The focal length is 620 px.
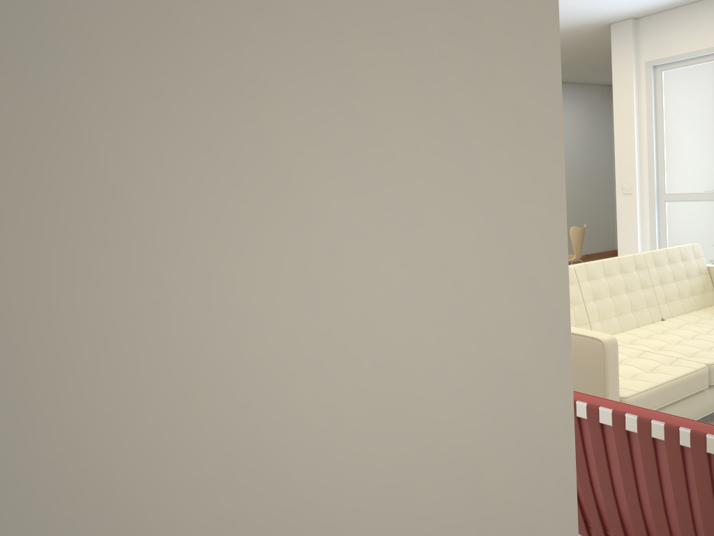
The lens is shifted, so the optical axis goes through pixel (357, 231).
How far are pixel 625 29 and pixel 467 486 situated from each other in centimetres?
729

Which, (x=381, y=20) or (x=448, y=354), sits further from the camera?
(x=448, y=354)

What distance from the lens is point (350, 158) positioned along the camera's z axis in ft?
1.39

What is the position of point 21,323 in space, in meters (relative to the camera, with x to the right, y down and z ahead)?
(-0.17, 0.05, 0.32)

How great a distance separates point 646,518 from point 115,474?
6.48 feet

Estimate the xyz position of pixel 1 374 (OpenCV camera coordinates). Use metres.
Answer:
(-0.18, 0.07, 0.31)

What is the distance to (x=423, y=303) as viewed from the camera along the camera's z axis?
461 millimetres

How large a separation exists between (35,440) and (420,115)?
318mm

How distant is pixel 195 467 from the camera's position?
0.37 meters

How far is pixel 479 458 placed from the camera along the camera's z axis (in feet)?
1.63

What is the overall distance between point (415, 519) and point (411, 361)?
0.39 ft

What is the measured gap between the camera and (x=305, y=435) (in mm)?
408

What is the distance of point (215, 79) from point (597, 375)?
2.95 metres

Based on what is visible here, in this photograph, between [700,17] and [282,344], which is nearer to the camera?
[282,344]

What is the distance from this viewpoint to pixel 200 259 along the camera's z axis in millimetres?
366

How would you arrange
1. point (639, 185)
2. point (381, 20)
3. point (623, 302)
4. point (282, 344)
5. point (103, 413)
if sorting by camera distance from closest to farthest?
point (103, 413), point (282, 344), point (381, 20), point (623, 302), point (639, 185)

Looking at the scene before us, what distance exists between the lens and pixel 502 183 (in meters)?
0.50

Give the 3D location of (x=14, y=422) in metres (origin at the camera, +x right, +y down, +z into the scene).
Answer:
(-0.17, 0.10, 0.31)

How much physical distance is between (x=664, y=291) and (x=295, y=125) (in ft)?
15.5

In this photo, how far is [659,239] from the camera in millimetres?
6785

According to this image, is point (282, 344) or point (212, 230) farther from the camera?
point (282, 344)

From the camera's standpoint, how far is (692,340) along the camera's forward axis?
3.88 meters

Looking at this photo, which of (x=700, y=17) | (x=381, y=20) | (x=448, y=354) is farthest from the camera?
(x=700, y=17)
